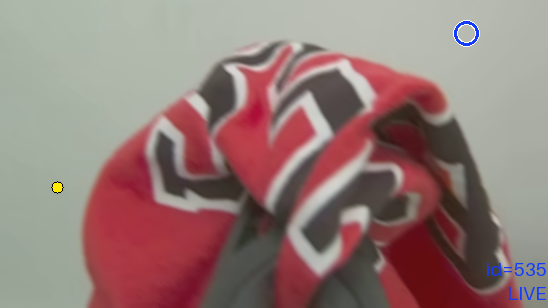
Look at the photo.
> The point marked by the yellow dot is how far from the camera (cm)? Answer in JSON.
{"answer_cm": 60.0}
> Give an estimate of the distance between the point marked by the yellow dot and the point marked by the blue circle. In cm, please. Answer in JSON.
{"answer_cm": 48.1}
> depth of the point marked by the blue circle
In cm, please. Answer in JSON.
{"answer_cm": 52.0}
